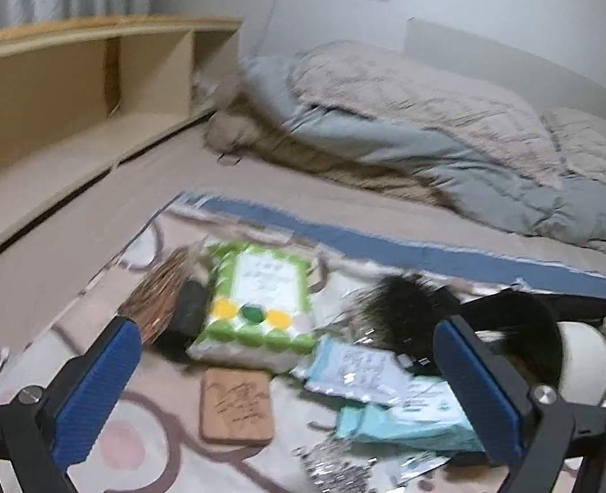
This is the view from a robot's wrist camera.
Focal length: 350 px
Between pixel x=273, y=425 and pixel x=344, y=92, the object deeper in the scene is pixel x=344, y=92.
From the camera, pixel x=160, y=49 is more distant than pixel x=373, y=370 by 18.1 inches.
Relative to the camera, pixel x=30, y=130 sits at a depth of 23.1 inches.
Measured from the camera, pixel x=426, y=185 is 28.4 inches away.
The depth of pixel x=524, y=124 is 26.5 inches.
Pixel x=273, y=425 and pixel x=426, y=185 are 23.6 inches apart.
